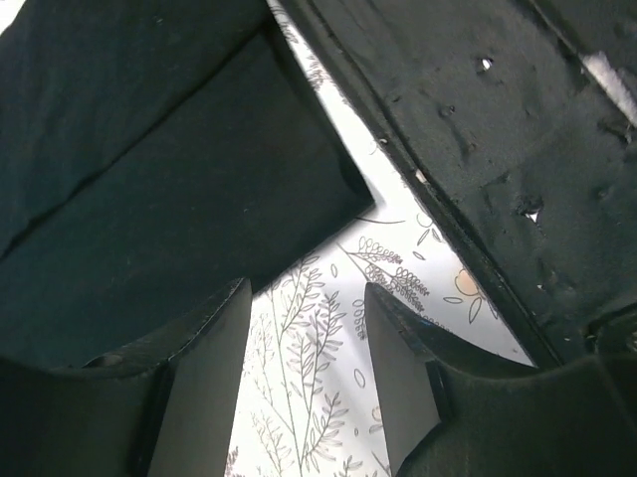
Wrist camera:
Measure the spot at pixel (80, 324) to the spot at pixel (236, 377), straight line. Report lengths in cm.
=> 16.4
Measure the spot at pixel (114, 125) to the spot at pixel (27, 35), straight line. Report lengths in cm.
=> 10.1
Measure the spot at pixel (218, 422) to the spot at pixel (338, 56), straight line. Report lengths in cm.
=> 14.8
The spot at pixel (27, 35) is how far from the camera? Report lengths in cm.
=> 24.5
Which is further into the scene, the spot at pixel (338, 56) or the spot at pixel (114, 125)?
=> spot at pixel (114, 125)
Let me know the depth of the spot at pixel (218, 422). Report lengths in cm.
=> 10.1
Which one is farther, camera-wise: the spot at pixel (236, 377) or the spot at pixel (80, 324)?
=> spot at pixel (80, 324)
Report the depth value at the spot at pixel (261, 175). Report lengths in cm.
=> 18.2
